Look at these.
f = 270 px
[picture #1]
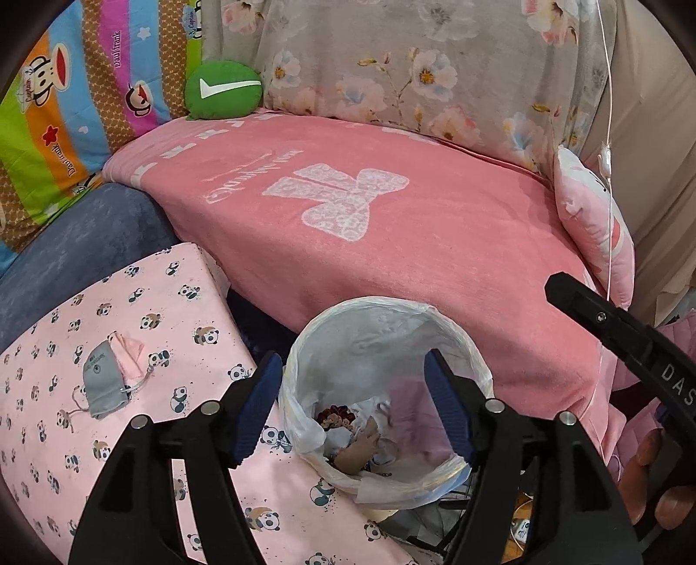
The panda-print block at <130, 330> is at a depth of 28 centimeters.
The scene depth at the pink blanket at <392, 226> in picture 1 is 43 centimeters.
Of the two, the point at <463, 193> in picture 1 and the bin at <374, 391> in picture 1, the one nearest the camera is the bin at <374, 391> in picture 1.
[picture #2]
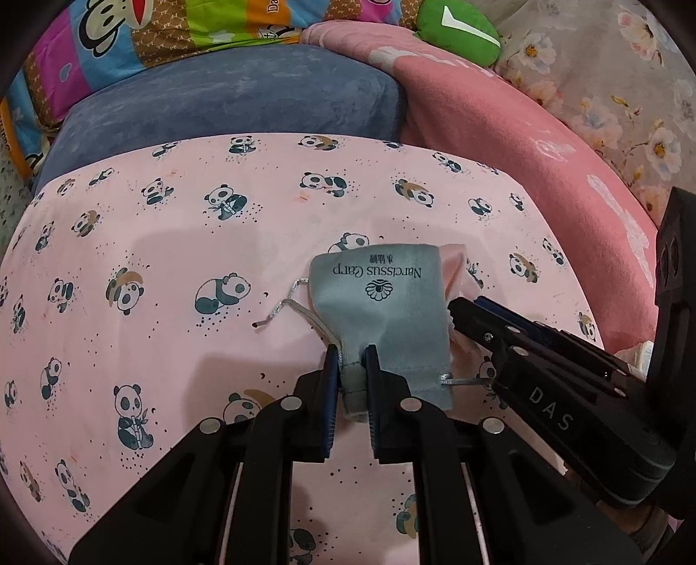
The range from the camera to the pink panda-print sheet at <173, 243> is 14 centimeters.
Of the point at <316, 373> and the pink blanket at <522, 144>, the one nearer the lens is the point at <316, 373>.
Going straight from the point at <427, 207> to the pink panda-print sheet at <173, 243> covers 19 centimeters.
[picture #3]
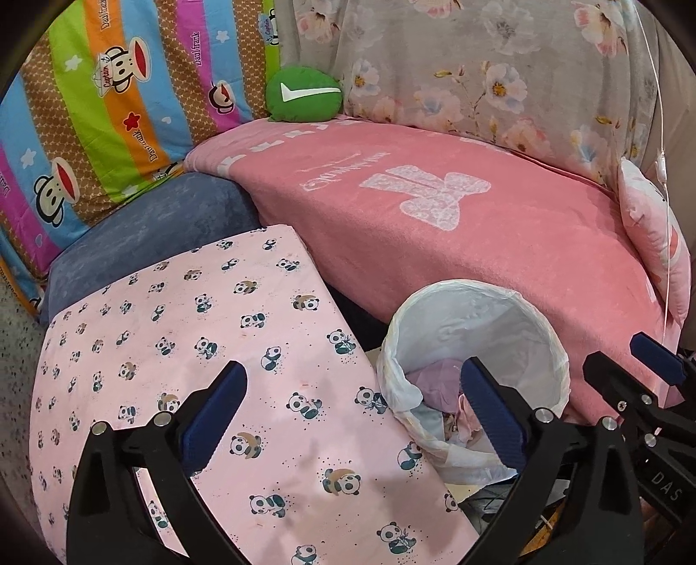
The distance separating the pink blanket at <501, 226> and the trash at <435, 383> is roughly 29 centimeters.
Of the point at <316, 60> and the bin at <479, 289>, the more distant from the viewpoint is the point at <316, 60>.
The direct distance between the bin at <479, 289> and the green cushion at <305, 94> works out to 111 centimeters.
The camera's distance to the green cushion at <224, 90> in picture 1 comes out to 79 centimeters.
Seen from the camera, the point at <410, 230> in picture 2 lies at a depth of 19 centimeters.
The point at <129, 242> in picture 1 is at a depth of 52 centimeters.
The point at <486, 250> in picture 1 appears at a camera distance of 42 centimeters.
